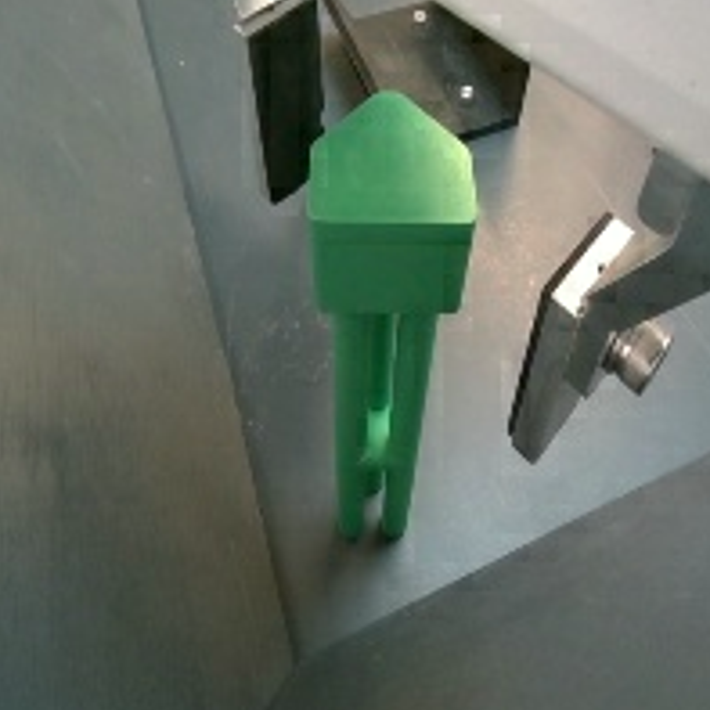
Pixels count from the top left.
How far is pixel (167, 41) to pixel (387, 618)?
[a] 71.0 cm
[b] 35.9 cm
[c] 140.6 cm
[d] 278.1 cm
[b] 35.9 cm

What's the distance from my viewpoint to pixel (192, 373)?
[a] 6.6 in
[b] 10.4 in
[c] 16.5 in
[b] 10.4 in

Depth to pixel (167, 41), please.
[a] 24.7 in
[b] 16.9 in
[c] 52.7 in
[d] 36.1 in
[b] 16.9 in

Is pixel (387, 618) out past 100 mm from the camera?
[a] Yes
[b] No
[a] Yes

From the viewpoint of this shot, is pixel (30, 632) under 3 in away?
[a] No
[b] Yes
[a] No

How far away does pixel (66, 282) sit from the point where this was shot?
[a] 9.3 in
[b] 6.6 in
[a] 9.3 in

